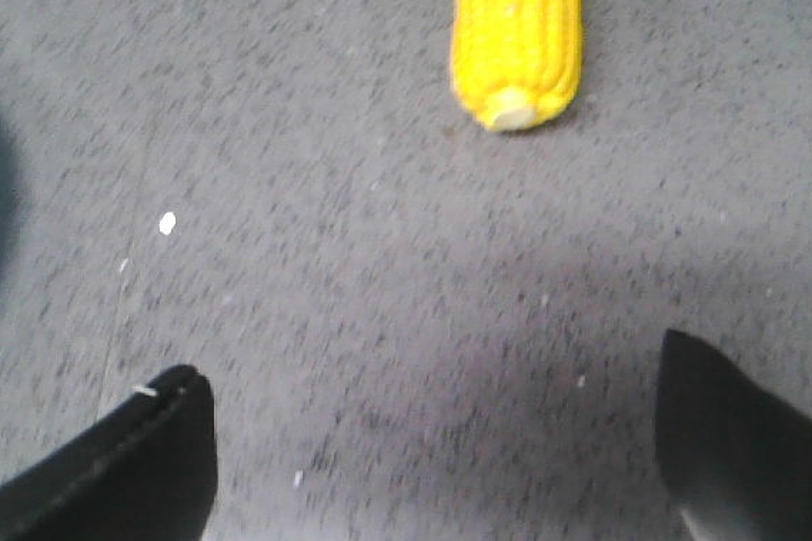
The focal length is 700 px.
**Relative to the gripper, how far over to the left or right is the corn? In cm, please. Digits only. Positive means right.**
+2.9

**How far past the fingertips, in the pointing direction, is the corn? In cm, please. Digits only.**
16.8

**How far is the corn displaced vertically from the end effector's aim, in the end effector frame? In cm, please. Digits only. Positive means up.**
+4.7

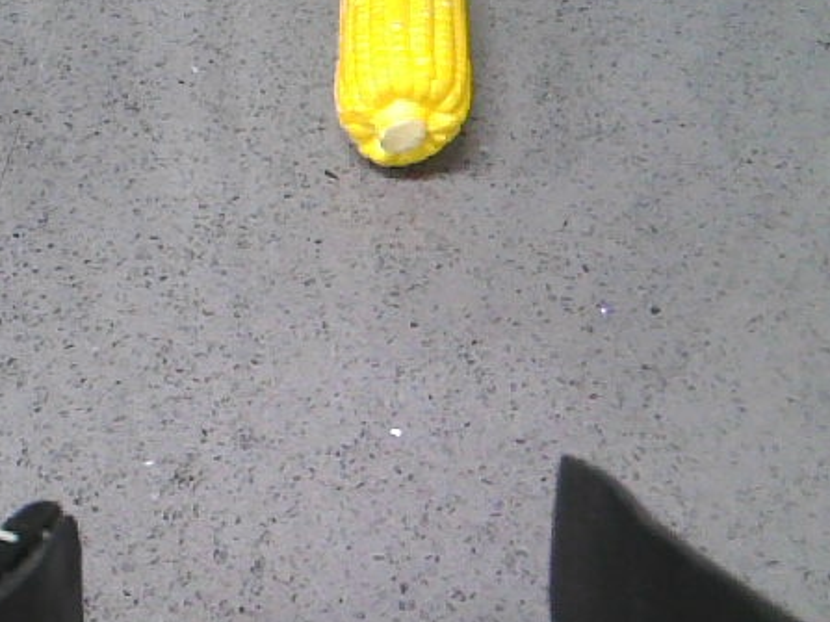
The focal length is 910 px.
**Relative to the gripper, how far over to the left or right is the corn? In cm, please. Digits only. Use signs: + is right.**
+3.0

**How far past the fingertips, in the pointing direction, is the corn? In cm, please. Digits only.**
22.7

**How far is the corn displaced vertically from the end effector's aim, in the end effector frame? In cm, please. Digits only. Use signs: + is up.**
+3.7

